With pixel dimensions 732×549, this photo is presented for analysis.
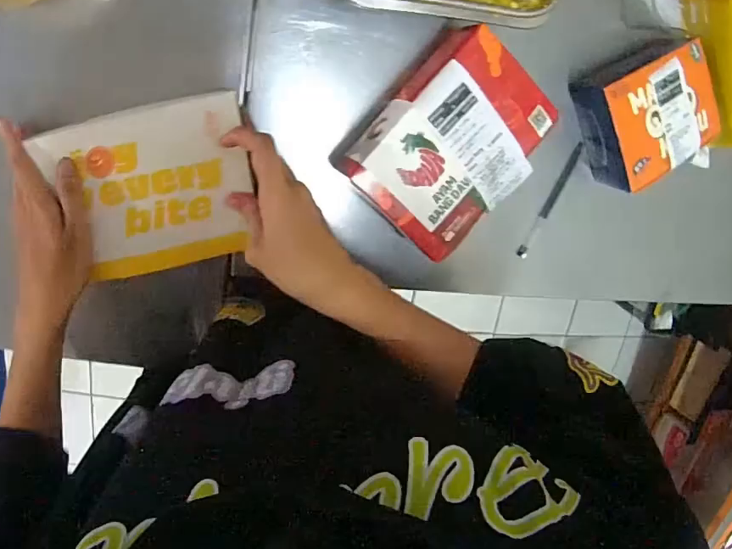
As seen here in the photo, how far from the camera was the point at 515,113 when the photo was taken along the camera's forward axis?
41.6cm

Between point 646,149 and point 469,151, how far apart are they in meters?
0.21

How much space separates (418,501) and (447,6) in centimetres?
34.6

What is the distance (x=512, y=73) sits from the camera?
40.6cm

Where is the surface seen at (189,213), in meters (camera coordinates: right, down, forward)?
(-0.132, -0.046, 0.374)

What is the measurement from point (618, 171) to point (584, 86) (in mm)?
90

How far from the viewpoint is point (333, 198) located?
0.47 meters

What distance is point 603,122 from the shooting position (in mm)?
468

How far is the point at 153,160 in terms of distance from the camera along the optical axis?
354mm

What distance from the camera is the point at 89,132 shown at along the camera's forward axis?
337 millimetres

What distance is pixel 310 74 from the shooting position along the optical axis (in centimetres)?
42.6

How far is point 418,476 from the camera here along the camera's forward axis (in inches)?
9.25

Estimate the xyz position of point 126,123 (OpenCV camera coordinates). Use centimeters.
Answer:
(-17.3, -11.2, 34.3)

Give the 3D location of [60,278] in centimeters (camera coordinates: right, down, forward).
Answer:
(-21.4, 0.5, 32.6)

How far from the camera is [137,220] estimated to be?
361 millimetres
